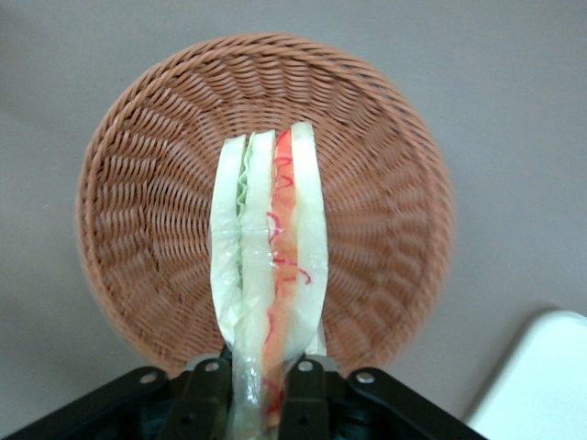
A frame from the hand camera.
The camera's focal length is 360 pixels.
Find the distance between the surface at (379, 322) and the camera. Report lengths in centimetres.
30 centimetres.
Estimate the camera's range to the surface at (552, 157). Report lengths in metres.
0.31 metres.
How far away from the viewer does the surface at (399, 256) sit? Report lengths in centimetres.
30 centimetres.
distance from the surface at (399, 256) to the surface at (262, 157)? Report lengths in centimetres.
19 centimetres.
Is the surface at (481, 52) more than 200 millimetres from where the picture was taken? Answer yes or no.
Yes.
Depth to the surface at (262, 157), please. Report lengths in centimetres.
16 centimetres.
